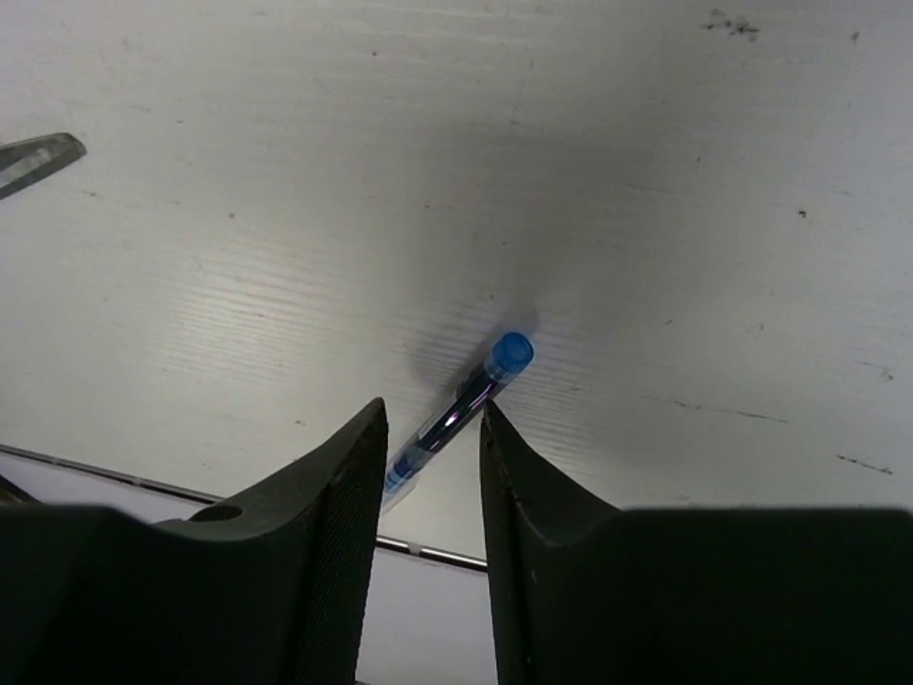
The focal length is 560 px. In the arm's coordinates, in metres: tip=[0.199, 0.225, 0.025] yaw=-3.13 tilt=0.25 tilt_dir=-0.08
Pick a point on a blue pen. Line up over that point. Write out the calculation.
Blue pen: pixel (508, 357)
Where the gripper would land: (448, 369)
Error right in the image: about 0.017 m
Error up in the image: about 0.018 m
Image right, in the arm's axes = (cos(yaw), sin(yaw)) = (cos(-3.13), sin(-3.13)) = (-1.000, -0.012)
Image up, in the arm's axes = (-sin(yaw), cos(yaw)) = (0.012, -1.000)
Move = error right * image right + error up * image up = 0.017 * (-1.000, -0.012) + 0.018 * (0.012, -1.000) = (-0.017, -0.018) m
Goal = tip + move = (0.199, 0.225) + (-0.017, -0.018) = (0.182, 0.207) m
Length of the move = sqrt((-0.017)^2 + (-0.018)^2) = 0.025 m
Already lined up (within 0.02 m)? 0.025 >= 0.02, so no
